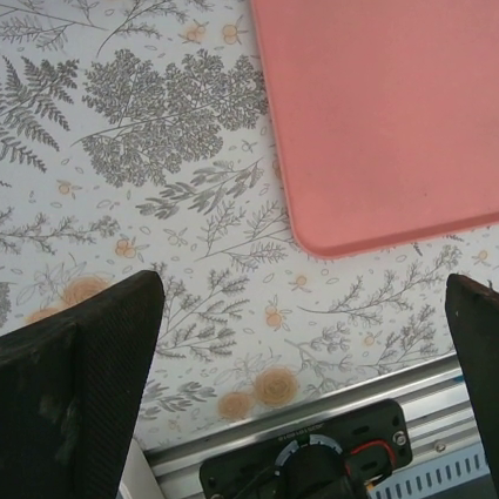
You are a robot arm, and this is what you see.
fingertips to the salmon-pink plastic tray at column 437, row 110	30.8 centimetres
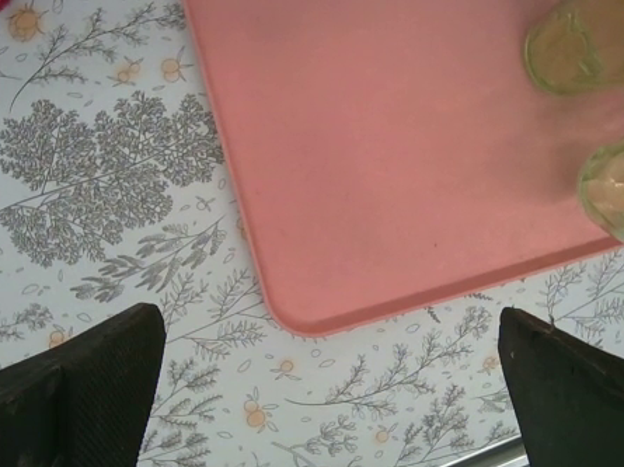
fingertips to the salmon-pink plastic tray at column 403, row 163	25.5 centimetres
